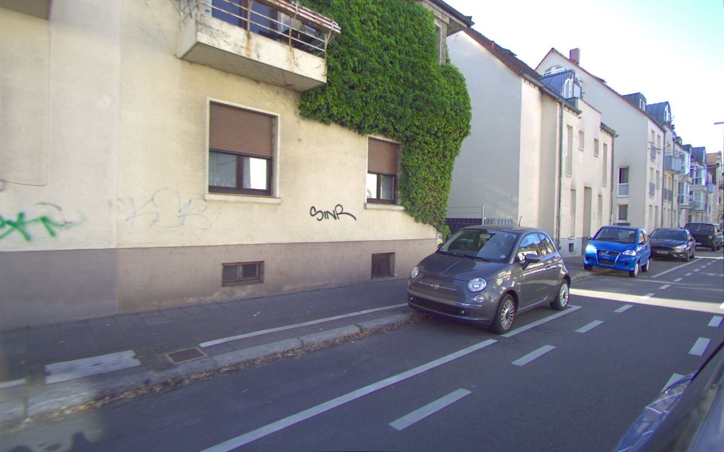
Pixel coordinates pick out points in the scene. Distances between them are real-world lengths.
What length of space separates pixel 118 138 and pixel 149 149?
413mm

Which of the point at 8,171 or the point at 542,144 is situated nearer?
the point at 8,171

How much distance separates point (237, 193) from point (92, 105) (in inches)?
95.8

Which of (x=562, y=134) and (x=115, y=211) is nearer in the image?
(x=115, y=211)

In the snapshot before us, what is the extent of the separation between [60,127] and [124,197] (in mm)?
1153

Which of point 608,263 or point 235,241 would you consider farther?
point 608,263

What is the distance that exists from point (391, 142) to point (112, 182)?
6.15m

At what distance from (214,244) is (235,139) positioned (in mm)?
1861

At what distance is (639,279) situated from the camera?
10.5 m

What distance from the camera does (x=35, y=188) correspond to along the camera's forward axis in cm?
486

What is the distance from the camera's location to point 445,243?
261 inches

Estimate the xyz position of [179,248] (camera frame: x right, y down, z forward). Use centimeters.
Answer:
(-287, 42, 603)

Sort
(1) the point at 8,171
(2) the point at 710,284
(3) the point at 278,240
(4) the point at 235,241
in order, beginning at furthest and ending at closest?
(2) the point at 710,284 > (3) the point at 278,240 > (4) the point at 235,241 > (1) the point at 8,171

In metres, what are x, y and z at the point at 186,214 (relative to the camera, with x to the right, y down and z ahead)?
(-2.79, -0.11, 6.13)

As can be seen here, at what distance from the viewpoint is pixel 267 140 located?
7.19m

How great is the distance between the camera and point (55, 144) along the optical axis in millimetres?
4994

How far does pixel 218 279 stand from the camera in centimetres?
647

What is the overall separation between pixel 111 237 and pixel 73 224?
48cm

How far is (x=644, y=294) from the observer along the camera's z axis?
8210 millimetres

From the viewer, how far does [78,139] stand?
514cm

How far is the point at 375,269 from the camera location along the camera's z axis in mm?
9381

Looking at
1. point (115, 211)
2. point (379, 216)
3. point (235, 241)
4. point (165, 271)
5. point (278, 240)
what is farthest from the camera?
point (379, 216)

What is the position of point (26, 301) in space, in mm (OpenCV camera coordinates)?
(-4233, 985, 4795)
